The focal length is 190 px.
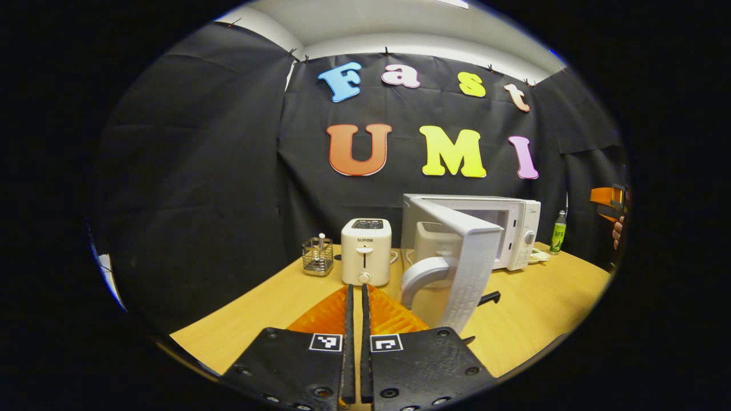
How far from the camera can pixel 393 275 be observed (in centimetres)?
45.9

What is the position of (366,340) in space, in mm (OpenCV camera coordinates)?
(2, 71, 65)

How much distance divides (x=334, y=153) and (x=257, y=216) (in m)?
0.461

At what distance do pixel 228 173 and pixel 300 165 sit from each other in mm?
329

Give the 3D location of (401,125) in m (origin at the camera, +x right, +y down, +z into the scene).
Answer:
(0.186, -0.446, 0.777)

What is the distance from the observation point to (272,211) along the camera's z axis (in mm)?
751

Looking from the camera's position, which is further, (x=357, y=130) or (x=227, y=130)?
(x=357, y=130)

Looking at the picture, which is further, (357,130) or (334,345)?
(357,130)

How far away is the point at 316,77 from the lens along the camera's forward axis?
29.98 inches

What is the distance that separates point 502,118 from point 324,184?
3.423ft

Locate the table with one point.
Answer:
(537, 308)

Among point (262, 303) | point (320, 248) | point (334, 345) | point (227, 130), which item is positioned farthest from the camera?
point (227, 130)

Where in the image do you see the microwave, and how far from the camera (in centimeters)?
(517,232), 36.5 centimeters

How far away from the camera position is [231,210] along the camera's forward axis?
1.898 feet

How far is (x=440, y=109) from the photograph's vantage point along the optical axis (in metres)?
0.747

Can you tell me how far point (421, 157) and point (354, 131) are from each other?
1.105 feet

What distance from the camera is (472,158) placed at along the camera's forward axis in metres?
0.743

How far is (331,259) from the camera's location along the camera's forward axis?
0.492 meters

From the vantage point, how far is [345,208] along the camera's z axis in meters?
0.794
